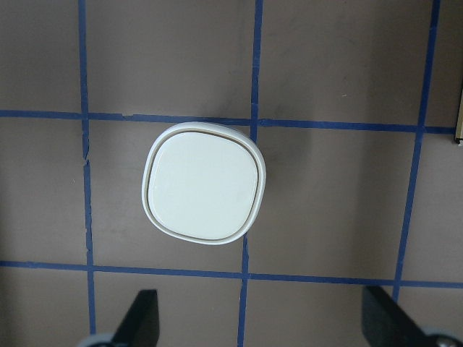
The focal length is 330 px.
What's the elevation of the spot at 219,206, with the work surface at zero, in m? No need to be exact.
0.14 meters
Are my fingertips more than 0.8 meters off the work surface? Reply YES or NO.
NO
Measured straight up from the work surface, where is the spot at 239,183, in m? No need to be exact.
0.14 meters
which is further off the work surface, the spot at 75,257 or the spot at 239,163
the spot at 239,163
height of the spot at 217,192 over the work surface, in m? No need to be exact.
0.14 meters
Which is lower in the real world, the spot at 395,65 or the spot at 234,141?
the spot at 395,65
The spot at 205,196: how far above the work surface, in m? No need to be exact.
0.14 meters
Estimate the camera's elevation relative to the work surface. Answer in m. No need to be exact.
0.49 meters
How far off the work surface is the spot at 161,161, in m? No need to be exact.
0.14 meters
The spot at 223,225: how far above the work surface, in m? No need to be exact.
0.14 meters
